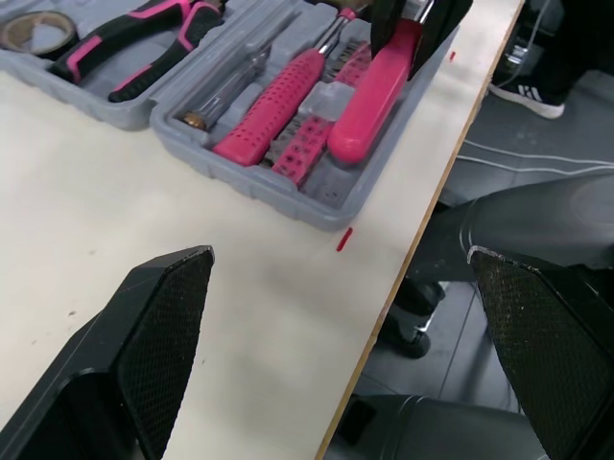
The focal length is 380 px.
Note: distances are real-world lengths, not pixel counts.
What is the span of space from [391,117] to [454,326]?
0.845m

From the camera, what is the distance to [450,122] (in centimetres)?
24.8

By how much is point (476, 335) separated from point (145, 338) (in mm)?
1015

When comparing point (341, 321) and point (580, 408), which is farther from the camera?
point (341, 321)

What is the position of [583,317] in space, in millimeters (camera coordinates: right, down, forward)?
(48, 15, 65)

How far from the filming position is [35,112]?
8.36 inches

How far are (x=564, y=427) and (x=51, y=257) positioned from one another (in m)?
0.199

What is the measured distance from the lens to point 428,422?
29.7cm

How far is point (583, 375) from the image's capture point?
0.063 meters

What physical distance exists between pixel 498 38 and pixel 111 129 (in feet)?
0.974

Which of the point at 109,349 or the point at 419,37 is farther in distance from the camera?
the point at 419,37

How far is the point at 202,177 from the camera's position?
0.674ft

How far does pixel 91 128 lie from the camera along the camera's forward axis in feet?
0.694

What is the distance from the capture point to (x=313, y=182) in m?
0.202

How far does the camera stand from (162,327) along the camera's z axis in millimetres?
69

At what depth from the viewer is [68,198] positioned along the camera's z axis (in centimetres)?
19.0

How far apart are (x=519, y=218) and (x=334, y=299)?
27.4 cm

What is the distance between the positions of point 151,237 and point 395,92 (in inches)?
5.76

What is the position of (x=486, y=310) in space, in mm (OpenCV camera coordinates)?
(46, 20, 96)

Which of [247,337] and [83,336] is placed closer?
[83,336]

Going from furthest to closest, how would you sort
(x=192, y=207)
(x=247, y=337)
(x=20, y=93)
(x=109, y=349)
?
1. (x=20, y=93)
2. (x=192, y=207)
3. (x=247, y=337)
4. (x=109, y=349)

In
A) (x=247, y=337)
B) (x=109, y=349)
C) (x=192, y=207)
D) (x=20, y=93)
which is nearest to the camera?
(x=109, y=349)

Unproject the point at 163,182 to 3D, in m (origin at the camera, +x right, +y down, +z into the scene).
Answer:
(-0.076, -0.026, 0.201)
